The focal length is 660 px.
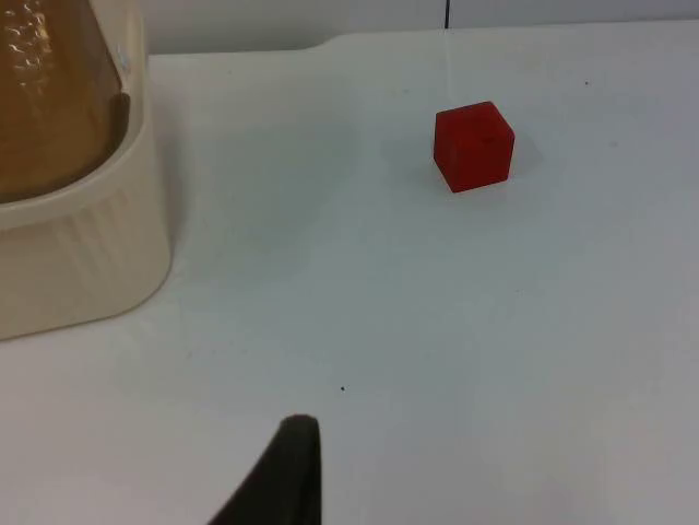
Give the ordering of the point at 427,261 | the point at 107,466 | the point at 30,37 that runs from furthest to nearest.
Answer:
the point at 427,261
the point at 107,466
the point at 30,37

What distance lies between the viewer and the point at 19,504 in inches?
15.68

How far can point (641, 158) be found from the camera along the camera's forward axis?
0.577 metres

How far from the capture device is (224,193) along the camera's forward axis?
573mm

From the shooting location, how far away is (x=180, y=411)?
434 millimetres

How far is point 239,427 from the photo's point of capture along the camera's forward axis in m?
0.425

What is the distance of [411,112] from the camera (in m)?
0.638

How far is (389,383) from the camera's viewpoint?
44.0 centimetres

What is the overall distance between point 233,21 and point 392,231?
34.9 centimetres

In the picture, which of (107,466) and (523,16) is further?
(523,16)

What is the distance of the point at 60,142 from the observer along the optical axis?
15.31 inches

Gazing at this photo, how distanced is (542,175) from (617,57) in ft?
0.680

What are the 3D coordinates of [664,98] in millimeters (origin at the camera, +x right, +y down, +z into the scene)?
(297, -172, 632)

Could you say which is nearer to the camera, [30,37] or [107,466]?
[30,37]

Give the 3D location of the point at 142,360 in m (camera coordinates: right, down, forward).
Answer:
(-0.142, 0.054, 0.462)

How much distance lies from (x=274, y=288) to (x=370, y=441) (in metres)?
0.145

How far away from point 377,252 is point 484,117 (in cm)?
14.4

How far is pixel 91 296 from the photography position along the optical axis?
0.463 metres

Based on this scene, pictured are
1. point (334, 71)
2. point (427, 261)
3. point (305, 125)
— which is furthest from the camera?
point (334, 71)

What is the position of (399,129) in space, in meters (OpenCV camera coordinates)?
(0.047, -0.142, 0.621)

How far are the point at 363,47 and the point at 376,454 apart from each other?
0.473 m

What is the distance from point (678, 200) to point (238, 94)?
0.416 meters
